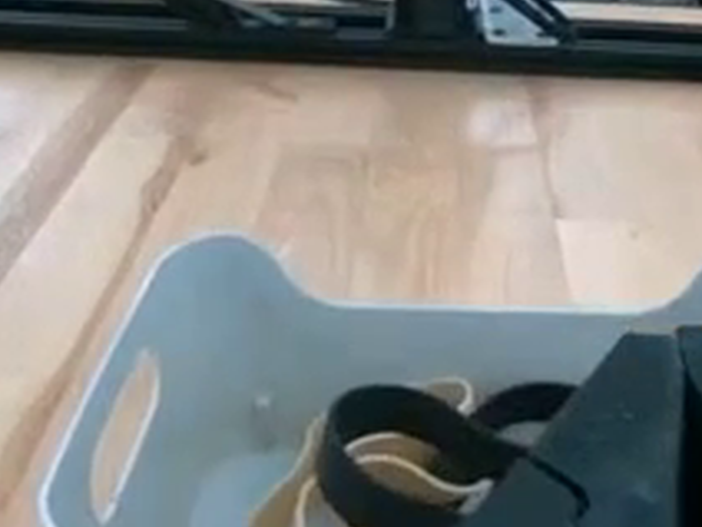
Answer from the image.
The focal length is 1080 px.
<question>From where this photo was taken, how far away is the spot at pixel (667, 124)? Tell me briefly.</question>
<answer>Estimated at 24.2 inches.</answer>
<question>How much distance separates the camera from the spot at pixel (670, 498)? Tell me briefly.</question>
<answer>Depth: 2.7 inches.</answer>
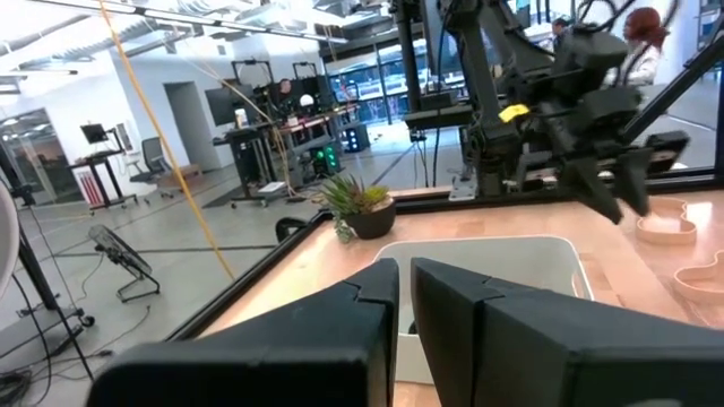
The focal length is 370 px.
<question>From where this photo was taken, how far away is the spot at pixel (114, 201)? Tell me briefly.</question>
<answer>Estimated at 212.2 inches.</answer>
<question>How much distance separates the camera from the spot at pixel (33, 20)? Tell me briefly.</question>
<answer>Depth: 174.2 inches.</answer>
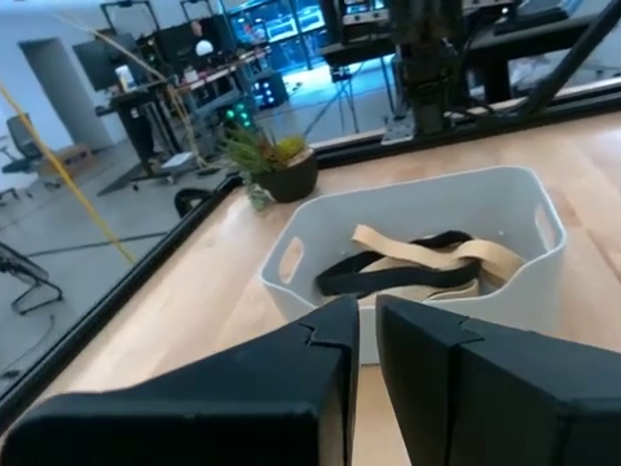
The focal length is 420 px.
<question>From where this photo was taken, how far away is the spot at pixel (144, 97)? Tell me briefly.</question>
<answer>Estimated at 163.8 inches.</answer>
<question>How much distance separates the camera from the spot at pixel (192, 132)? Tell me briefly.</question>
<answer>Depth: 177.7 inches.</answer>
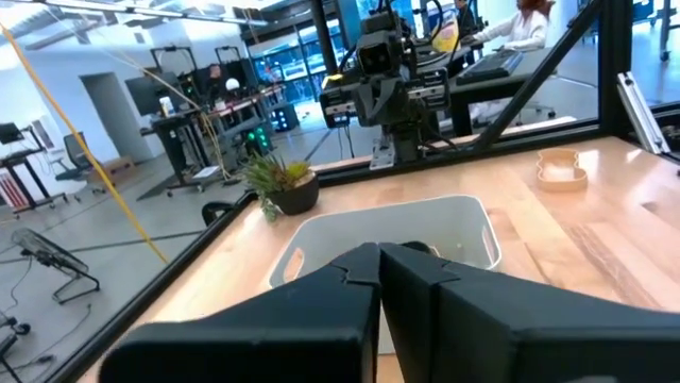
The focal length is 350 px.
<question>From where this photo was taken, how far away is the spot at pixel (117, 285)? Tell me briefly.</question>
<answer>Estimated at 101.7 inches.</answer>
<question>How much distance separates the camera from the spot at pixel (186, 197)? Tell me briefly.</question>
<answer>Depth: 170.0 inches.</answer>
